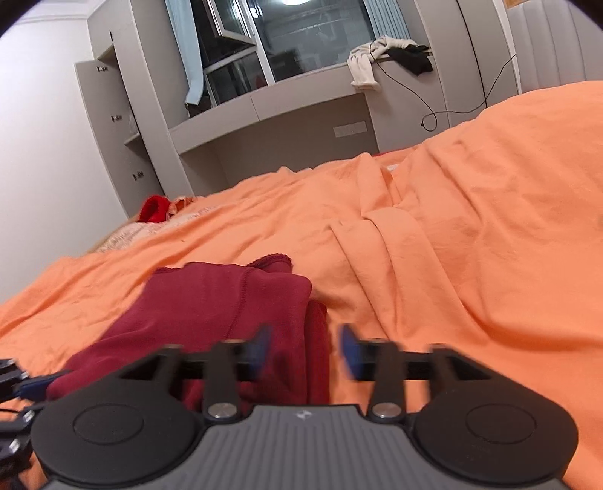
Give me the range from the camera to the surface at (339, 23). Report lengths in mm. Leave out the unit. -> 1787
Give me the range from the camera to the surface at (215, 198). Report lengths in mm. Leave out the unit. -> 1292
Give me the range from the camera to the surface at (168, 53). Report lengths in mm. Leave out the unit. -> 1649
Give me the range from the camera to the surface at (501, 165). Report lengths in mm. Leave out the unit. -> 246
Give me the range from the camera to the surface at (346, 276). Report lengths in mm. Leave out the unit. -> 277
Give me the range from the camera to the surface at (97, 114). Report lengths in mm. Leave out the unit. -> 1565
